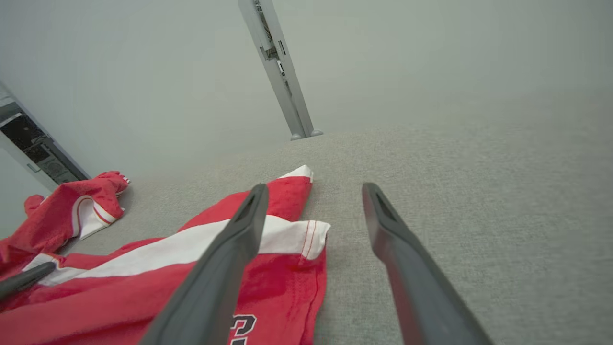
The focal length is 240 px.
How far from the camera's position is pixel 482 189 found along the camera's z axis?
0.678ft

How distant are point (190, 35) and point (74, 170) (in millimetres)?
873

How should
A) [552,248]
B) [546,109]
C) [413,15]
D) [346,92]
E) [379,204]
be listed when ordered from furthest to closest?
[346,92]
[413,15]
[546,109]
[552,248]
[379,204]

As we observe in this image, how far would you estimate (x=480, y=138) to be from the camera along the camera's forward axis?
0.870 feet

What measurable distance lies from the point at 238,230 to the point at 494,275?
0.556 feet

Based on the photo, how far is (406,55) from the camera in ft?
1.905

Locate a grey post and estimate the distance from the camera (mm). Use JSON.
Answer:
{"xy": [280, 72], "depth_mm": 658}

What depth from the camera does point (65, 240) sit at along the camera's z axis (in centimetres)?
36.2

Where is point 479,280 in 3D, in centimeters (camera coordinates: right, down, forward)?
(11.4, 7.1, 15.2)

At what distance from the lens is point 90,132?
2.922ft

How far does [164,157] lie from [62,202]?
583 mm

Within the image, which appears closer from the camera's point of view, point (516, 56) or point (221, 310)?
point (221, 310)

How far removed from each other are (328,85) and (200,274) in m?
0.655

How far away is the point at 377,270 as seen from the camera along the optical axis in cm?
17.8

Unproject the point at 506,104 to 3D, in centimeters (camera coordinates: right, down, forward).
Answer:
(26.8, -9.0, 30.7)

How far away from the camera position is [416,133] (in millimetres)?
315

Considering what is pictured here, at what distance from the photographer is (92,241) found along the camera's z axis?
0.350 m

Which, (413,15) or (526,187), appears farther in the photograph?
(413,15)
